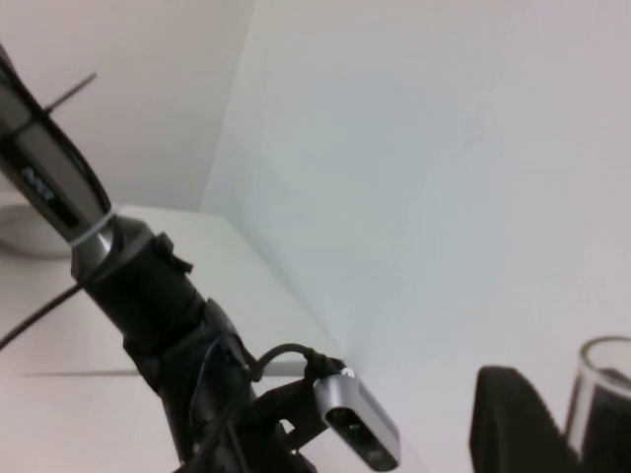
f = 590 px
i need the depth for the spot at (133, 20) 1.078 m from the camera.
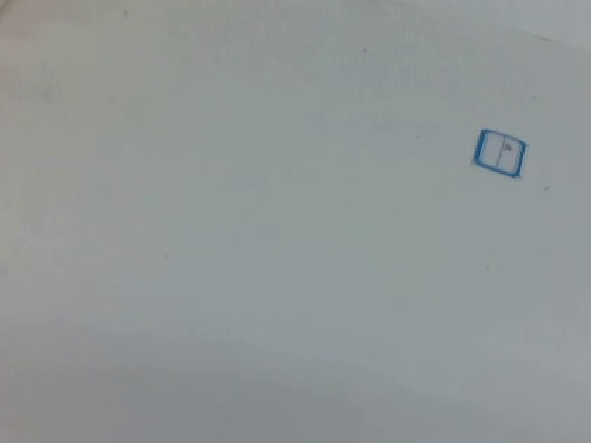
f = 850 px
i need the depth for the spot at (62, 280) 0.279 m from the camera.
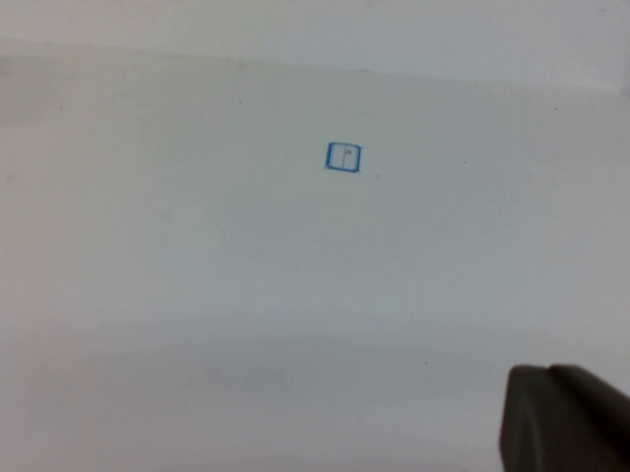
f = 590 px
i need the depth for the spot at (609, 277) 0.334 m from the camera.
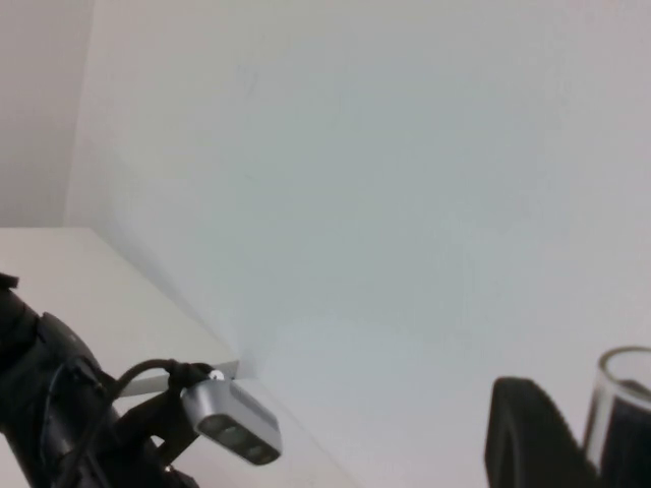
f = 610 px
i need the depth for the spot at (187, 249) 0.958 m from the camera.
